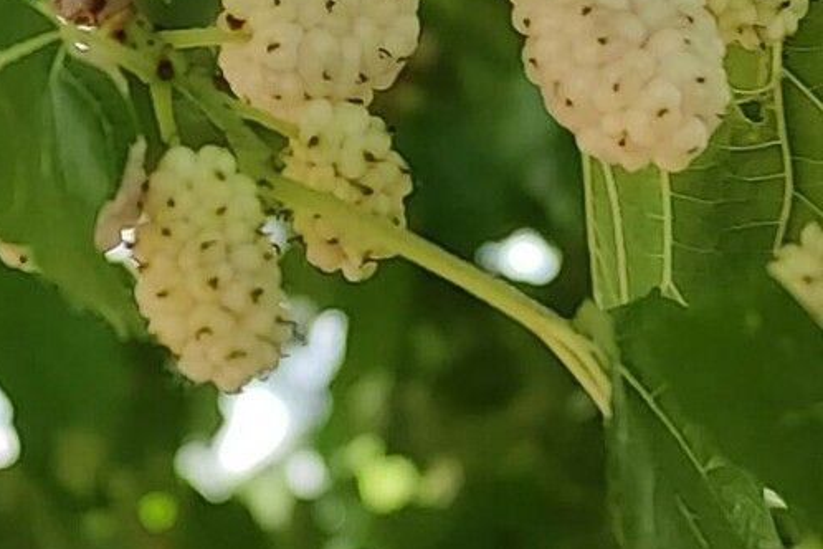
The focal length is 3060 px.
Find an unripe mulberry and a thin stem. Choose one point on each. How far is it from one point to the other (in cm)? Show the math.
Unripe mulberry: at (622, 48), depth ≈ 23.1 cm
Thin stem: at (405, 243), depth ≈ 24.8 cm
Difference across the image ≈ 2.1 cm
Depth difference = 24.8 − 23.1 = 1.7 cm
Total distance = √(difference across the image² + depth difference²) = √(2.1² + 1.7²) = 2.7 cm
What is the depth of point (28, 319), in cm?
36.4
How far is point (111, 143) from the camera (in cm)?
25.5
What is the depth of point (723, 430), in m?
0.24
